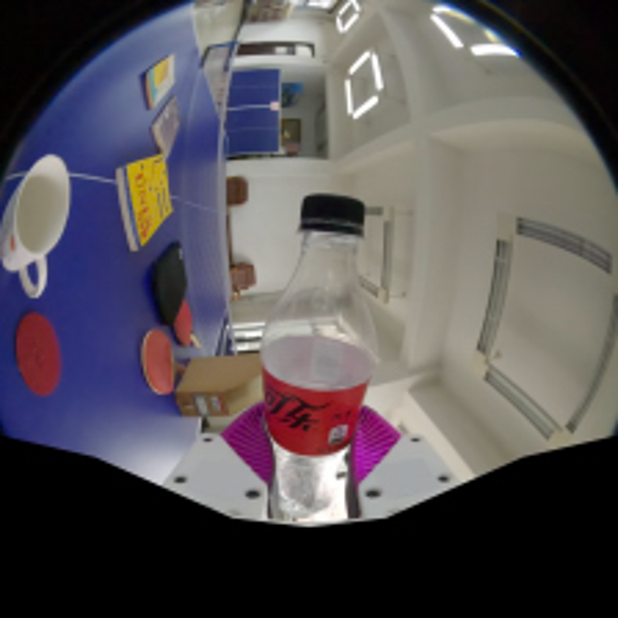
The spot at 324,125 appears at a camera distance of 6.01 m.
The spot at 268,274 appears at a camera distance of 6.34 m.
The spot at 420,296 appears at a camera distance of 3.03 m.
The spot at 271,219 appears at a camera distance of 5.79 m.
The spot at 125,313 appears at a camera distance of 0.36 m.
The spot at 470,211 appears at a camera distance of 2.46 m.
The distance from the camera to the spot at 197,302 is 0.97 m.
